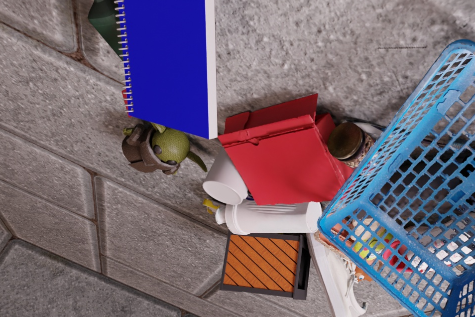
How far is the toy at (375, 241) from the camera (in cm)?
93.7
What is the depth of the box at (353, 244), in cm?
98.4
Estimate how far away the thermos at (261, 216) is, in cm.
98.1
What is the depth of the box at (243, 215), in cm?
112.6
